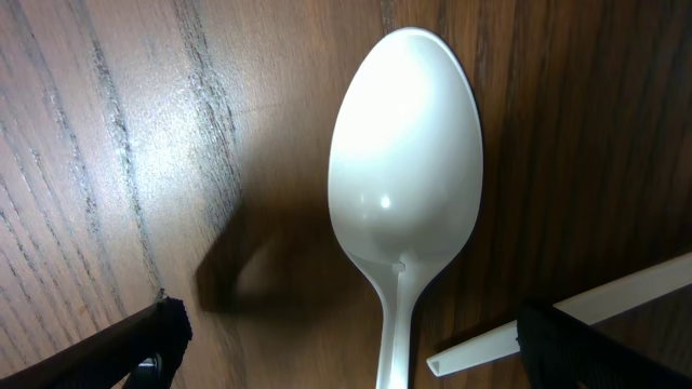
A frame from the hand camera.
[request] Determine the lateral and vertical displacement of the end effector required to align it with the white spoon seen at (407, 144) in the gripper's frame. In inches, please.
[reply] You'd move 0.6 in to the right and 1.8 in up.
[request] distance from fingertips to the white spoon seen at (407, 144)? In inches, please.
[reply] 1.9 in away.
